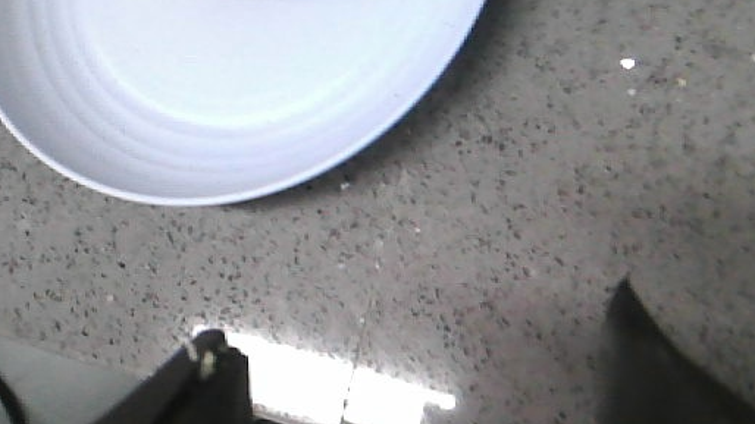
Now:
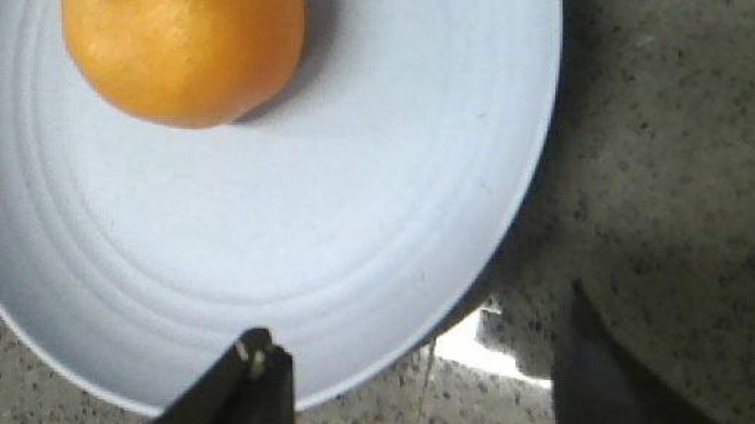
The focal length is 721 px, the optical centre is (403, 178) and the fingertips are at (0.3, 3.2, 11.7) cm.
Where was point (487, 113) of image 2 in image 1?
out of view
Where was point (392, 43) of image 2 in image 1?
out of view
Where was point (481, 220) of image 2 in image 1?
[442, 48]
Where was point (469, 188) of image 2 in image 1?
[435, 28]
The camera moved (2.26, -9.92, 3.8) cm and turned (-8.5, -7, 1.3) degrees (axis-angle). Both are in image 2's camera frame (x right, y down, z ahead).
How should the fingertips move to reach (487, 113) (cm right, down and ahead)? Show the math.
In image 1: out of view, so can't triangulate
Estimated depth ≈ 21.6 cm
Right of the camera = (x - centre x) * depth / focal length = (487 - 403) * 21.6 / 721 = 2.5 cm
Down from the camera = (y - centre y) * depth / focal length = (113 - 178) * 21.6 / 721 = -1.9 cm
From the fingertips = (right, down, depth) - fingertips = (2.5, -1.9, 21.6) - (0.3, 3.2, 11.7) = (2.2, -5.1, 9.9) cm
Between the fingers? no
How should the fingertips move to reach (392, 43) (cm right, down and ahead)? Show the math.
In image 1: out of view, so can't triangulate
Estimated depth ≈ 23.7 cm
Right of the camera = (x - centre x) * depth / focal length = (392 - 403) * 23.7 / 721 = -0.4 cm
Down from the camera = (y - centre y) * depth / focal length = (43 - 178) * 23.7 / 721 = -4.4 cm
From the fingertips = (right, down, depth) - fingertips = (-0.4, -4.4, 23.7) - (0.3, 3.2, 11.7) = (-0.7, -7.6, 12.0) cm
Between the fingers? no
